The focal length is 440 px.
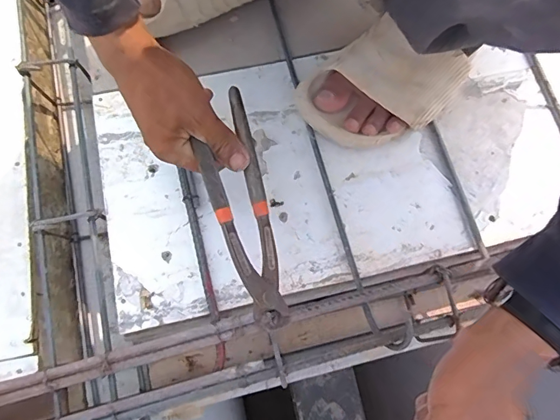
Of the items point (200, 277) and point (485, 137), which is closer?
point (200, 277)

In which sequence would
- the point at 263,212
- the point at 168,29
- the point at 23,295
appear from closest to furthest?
1. the point at 263,212
2. the point at 23,295
3. the point at 168,29

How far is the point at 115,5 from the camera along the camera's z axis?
0.31 meters

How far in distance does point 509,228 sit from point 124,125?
444 millimetres

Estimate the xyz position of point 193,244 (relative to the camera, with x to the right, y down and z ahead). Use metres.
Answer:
(-0.092, 0.037, 0.457)

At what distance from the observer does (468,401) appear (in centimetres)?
29.2

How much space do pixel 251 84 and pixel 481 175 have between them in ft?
0.93

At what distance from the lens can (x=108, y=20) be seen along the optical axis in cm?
30.6

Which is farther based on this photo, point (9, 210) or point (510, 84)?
point (510, 84)

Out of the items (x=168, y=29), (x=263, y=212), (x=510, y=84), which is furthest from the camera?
(x=510, y=84)

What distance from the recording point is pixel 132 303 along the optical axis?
43.6 centimetres

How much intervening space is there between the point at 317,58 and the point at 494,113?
21.7cm

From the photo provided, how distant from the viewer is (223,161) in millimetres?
380

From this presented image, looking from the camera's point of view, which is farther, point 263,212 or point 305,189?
point 305,189

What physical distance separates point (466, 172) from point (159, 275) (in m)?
0.36

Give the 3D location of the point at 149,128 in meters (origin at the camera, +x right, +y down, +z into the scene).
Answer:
(-0.111, -0.069, 0.361)

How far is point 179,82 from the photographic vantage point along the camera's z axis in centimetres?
34.5

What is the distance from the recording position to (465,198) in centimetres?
50.2

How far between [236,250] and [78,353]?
0.958ft

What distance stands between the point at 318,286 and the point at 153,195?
0.20m

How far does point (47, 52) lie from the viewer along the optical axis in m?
0.60

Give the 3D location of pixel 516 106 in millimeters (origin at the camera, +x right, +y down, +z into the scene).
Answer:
(276, -122, 537)

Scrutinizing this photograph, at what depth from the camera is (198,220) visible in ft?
1.51
